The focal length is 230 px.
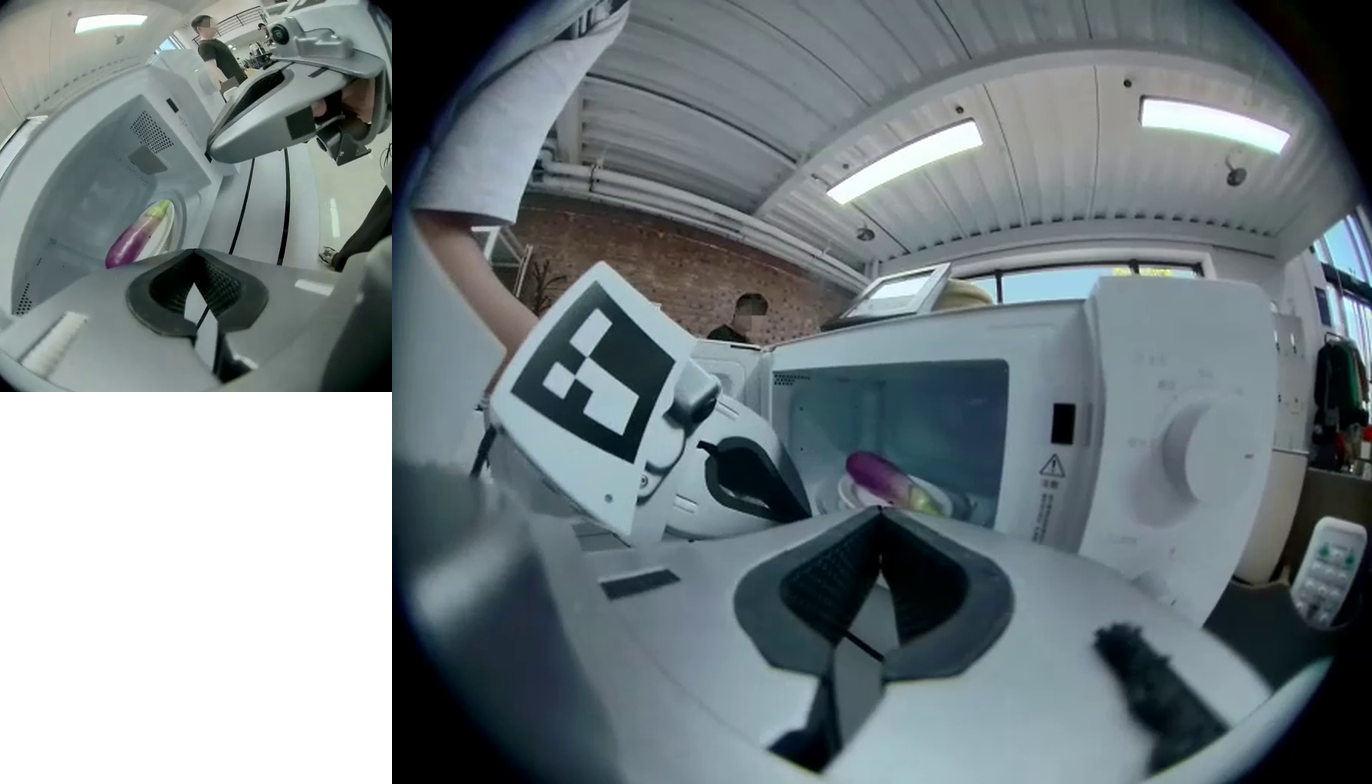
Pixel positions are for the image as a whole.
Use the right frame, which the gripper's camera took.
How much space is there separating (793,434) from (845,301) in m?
3.232

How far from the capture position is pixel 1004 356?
0.122 meters

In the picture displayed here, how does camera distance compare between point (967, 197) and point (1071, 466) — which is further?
point (967, 197)

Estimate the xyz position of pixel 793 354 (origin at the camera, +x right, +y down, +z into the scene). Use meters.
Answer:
(-0.104, -0.044, 0.252)

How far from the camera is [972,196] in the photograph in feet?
5.501

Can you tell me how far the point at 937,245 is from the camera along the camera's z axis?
252.0cm

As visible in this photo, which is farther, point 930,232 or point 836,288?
point 836,288

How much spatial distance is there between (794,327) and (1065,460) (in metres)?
2.848

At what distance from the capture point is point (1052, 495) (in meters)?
0.104

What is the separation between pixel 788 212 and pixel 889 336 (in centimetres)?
273.1

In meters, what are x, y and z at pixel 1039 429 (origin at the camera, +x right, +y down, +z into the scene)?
(0.085, 0.020, 0.111)

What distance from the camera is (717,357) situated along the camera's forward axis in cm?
23.6

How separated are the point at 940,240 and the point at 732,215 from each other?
2.235m

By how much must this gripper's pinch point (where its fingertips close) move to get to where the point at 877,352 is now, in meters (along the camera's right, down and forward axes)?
(0.003, -0.084, 0.072)

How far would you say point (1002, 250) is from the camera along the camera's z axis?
84.62 inches

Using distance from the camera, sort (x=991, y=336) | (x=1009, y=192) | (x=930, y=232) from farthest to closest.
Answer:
(x=930, y=232) > (x=1009, y=192) > (x=991, y=336)

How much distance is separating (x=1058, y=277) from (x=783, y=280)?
122.67 inches

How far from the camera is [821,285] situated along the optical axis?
9.270ft

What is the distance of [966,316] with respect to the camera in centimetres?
13.6

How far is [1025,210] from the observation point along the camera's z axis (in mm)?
1701

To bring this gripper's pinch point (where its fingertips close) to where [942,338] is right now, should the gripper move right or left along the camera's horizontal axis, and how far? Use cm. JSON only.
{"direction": "right", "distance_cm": 4.6}

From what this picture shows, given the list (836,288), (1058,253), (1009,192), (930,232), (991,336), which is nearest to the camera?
(991,336)

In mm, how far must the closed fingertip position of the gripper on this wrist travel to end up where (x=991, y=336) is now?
113

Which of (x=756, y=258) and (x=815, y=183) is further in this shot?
(x=756, y=258)

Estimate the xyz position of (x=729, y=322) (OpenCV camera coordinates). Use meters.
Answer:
(-1.490, -0.682, 1.948)

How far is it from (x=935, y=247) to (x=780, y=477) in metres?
3.104
